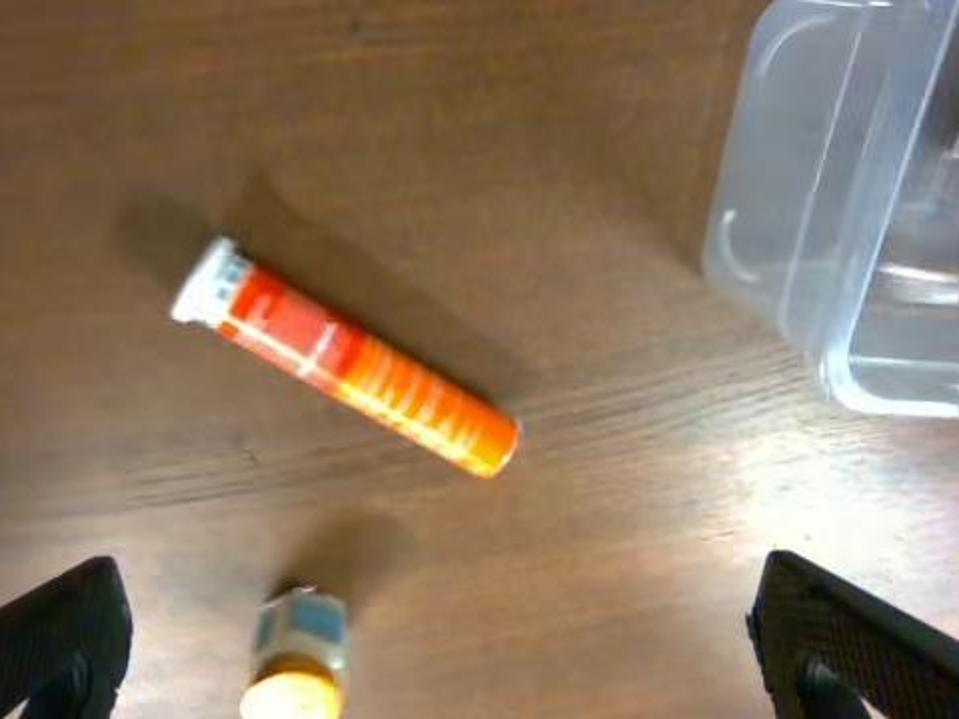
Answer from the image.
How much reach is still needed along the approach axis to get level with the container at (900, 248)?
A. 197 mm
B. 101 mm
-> A
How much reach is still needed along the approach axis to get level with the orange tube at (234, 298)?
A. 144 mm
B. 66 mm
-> A
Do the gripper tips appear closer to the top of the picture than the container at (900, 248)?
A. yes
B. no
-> B
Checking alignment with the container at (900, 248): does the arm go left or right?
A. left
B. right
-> B
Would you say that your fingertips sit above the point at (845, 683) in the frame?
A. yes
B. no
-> A
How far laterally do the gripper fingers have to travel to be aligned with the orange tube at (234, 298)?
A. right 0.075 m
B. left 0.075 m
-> B
